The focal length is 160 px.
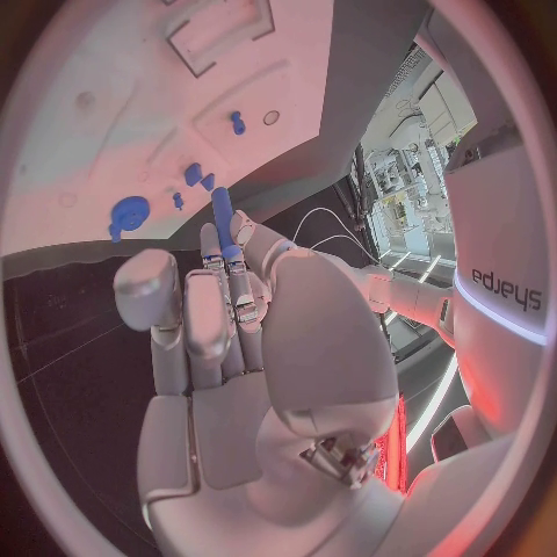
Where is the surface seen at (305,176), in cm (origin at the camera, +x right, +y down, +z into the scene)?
(9.9, -24.4, 43.1)

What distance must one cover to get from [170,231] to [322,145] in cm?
38.8

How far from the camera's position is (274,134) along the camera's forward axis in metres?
0.201

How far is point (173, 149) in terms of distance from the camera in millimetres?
138

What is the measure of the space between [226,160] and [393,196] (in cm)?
361.7

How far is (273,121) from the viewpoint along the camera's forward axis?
0.174m

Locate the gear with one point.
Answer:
(130,212)

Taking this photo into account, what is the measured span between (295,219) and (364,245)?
0.346 meters

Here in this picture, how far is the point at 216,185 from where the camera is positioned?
0.841 ft

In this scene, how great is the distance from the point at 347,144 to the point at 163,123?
404mm

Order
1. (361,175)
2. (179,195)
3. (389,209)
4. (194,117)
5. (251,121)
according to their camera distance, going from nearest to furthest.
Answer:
(194,117) → (251,121) → (179,195) → (361,175) → (389,209)

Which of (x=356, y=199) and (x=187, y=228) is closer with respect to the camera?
(x=187, y=228)

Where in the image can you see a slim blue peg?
[222,217]

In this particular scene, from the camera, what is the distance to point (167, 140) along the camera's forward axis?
0.124 m

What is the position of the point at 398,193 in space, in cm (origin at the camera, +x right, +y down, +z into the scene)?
(254.1, -137.1, 239.1)

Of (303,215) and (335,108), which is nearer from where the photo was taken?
(335,108)

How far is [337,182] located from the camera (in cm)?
65.2

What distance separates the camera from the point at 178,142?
133mm

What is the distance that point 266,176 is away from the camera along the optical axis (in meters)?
0.333
